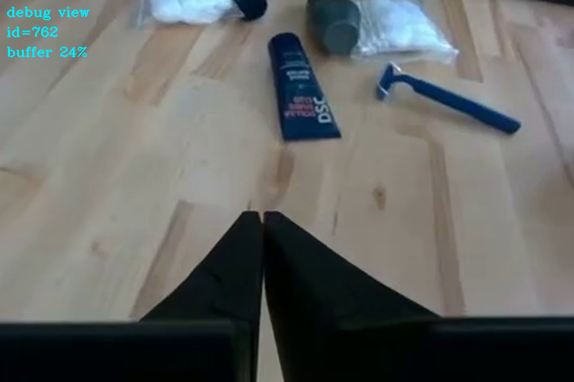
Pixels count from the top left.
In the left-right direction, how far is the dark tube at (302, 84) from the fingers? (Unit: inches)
right by 1.8

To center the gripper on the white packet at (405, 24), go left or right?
right

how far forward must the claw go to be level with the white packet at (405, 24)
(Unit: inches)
13.0

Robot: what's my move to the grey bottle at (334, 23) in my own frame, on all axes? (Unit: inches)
right by 3.1, up by 1.4, forward by 11.7

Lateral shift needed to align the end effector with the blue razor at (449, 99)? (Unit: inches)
right by 6.7

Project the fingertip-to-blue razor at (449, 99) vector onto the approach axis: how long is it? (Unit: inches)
9.9

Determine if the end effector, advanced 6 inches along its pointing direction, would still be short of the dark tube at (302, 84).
Yes

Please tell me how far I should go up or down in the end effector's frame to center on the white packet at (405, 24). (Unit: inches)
up by 1.3

